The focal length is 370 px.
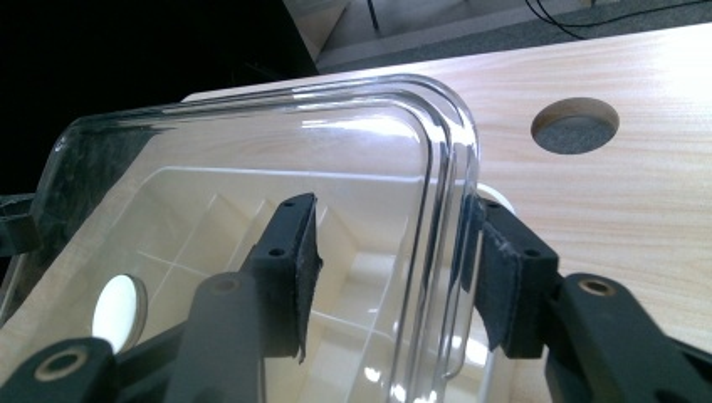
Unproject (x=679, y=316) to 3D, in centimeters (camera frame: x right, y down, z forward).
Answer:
(14.5, 5.2, 16.2)

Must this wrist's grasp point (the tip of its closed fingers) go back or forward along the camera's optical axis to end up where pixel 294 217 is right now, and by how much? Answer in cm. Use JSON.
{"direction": "back", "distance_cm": 2.4}

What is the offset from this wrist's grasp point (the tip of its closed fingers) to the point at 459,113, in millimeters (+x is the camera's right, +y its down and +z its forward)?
(26, -36, 10)

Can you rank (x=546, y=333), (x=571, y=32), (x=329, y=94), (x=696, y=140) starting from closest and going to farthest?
(x=546, y=333) → (x=329, y=94) → (x=696, y=140) → (x=571, y=32)

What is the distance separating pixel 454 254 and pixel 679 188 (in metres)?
0.175

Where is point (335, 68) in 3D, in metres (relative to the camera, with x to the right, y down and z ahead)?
(-0.097, -0.632, 1.732)

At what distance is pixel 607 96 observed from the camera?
23.9cm

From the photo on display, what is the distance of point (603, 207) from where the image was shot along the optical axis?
20.2 centimetres

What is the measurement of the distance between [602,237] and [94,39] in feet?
4.021

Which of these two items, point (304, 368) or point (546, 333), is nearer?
point (546, 333)

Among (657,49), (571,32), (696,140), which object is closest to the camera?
(696,140)

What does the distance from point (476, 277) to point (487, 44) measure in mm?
1409

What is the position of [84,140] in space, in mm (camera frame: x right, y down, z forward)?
(-197, -44, 264)

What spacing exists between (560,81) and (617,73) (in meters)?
0.034

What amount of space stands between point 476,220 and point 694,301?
145mm

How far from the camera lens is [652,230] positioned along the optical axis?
0.608 ft

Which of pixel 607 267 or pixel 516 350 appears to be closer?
pixel 516 350

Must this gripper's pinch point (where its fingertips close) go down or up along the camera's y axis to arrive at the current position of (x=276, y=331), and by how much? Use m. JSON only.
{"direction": "down", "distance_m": 0.021}

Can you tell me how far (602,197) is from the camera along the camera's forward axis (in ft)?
0.674

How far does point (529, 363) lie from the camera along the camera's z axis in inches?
6.97

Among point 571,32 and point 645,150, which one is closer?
point 645,150

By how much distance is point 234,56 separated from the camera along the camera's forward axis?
46.10 inches

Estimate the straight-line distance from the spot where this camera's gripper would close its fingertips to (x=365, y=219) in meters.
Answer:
0.112

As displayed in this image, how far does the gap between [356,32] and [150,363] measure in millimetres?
1952

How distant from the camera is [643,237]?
18.5 cm

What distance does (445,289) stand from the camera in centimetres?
9.2

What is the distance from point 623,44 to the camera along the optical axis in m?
0.255
